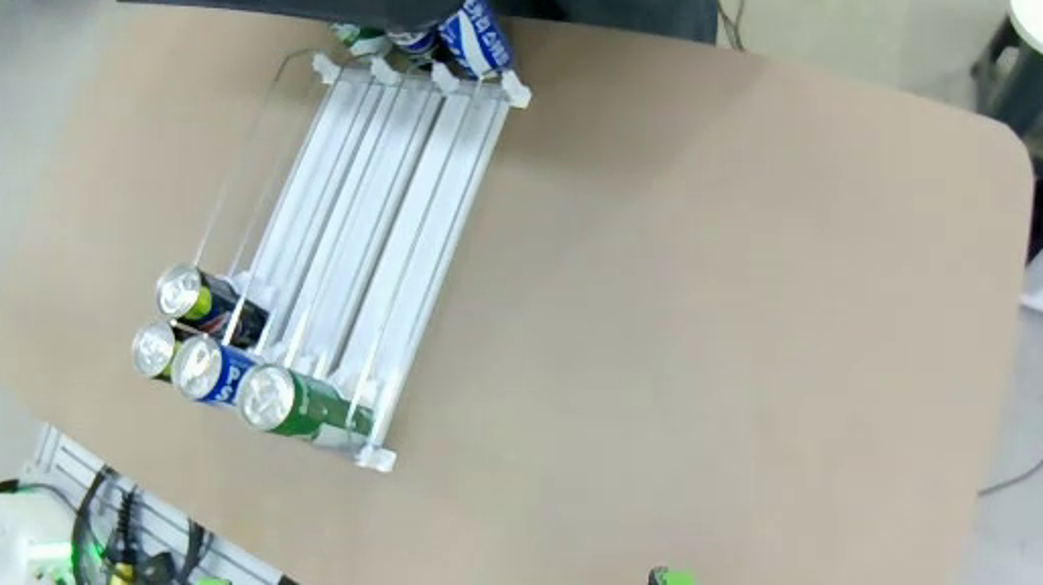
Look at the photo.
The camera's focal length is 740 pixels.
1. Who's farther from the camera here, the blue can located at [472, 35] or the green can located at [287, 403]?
blue can
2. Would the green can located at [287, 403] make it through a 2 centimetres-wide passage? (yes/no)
No.
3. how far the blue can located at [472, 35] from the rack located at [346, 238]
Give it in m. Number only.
0.228
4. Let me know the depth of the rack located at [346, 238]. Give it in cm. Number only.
70.7
